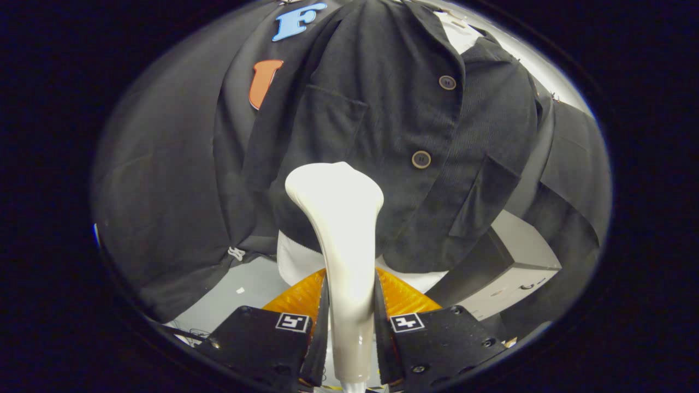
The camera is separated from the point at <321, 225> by 13.3 centimetres.
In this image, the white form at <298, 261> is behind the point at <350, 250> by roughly 14.4 centimetres.
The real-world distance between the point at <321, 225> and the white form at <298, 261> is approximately 17.9 centimetres.
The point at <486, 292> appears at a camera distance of 20.9 centimetres.
